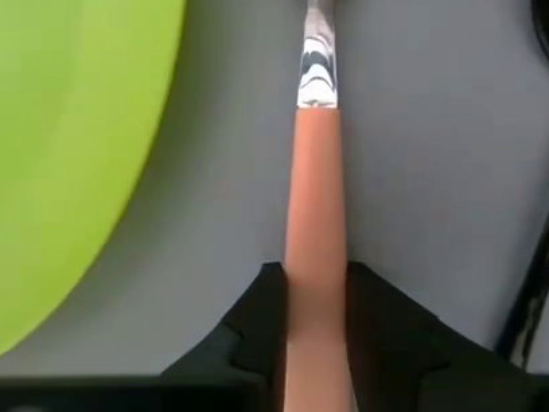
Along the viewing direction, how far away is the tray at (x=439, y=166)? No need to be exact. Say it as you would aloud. ten centimetres
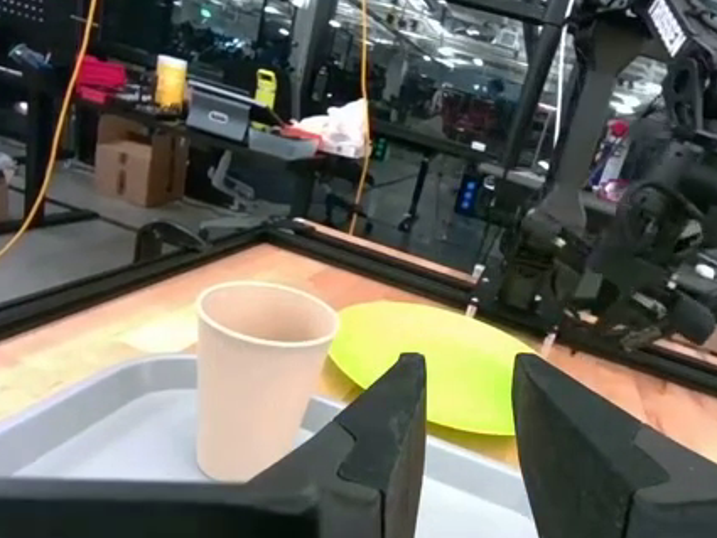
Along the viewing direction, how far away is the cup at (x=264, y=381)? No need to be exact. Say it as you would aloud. thirty centimetres
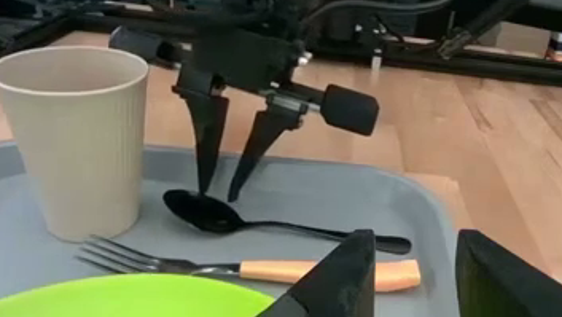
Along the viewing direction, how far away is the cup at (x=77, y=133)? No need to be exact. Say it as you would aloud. thirty centimetres
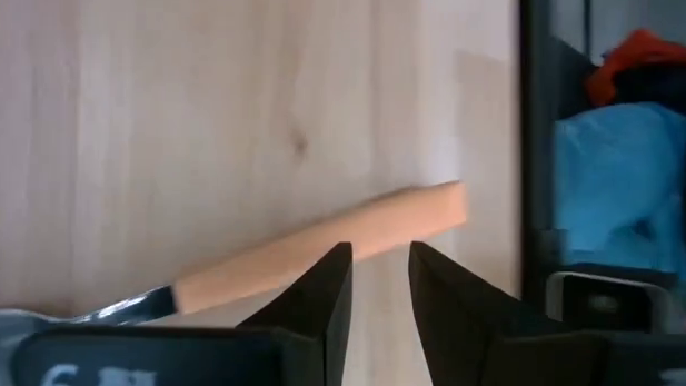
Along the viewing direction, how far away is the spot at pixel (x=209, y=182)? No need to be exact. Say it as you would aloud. fifteen centimetres
